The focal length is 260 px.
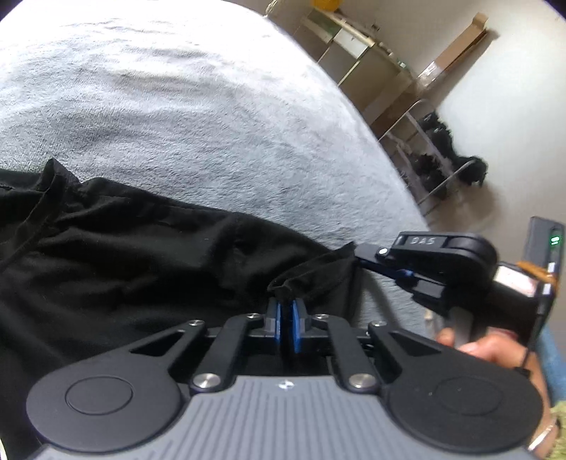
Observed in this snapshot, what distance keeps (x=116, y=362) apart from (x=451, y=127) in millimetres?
1556

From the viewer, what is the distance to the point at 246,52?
438mm

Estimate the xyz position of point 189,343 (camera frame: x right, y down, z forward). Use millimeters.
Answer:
(-32, 33, 80)

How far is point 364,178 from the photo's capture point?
40.1 cm

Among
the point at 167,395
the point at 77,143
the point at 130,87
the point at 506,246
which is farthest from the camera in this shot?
the point at 506,246

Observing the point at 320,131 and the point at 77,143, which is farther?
the point at 320,131

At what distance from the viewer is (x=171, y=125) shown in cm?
23.5

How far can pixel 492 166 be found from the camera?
3.139 ft

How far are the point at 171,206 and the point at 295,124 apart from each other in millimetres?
254

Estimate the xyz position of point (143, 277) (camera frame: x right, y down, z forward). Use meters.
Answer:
(-0.092, 0.021, 0.153)

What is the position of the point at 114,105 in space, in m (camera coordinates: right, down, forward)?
(-0.180, -0.148, 0.207)

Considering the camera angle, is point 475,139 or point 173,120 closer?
point 173,120

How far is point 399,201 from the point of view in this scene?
0.44 metres

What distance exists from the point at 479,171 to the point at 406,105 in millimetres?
577

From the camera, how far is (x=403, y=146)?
1232mm

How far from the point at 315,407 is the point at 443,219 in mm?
1408

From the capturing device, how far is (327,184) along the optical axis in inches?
12.84

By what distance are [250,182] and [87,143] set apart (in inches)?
6.58

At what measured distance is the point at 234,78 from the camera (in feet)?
1.13

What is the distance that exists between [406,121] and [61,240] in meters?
1.51

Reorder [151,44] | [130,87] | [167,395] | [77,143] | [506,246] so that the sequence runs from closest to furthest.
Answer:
[167,395]
[77,143]
[130,87]
[151,44]
[506,246]

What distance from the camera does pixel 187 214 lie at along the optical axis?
0.19 metres

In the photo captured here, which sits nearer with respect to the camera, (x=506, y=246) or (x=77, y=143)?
(x=77, y=143)
